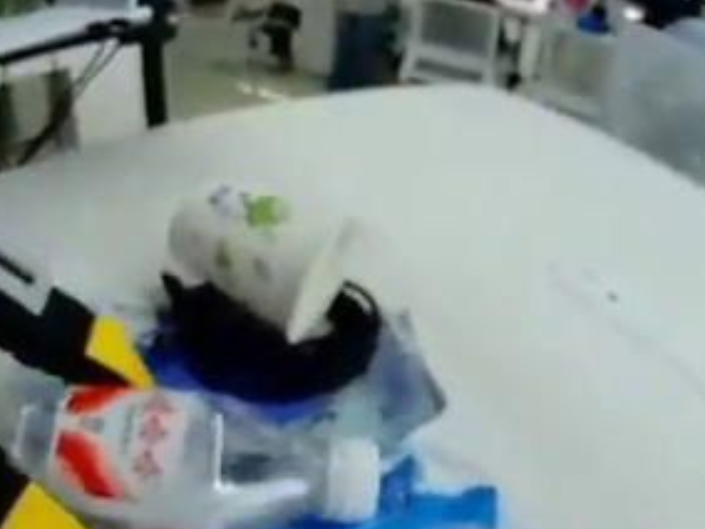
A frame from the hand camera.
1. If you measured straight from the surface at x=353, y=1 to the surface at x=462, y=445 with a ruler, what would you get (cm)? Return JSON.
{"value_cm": 370.1}
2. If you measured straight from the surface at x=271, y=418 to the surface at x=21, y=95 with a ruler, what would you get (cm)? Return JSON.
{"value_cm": 201.8}
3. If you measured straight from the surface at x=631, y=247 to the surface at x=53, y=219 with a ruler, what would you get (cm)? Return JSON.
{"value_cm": 53.2}
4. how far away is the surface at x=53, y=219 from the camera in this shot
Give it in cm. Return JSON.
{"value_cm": 38.9}
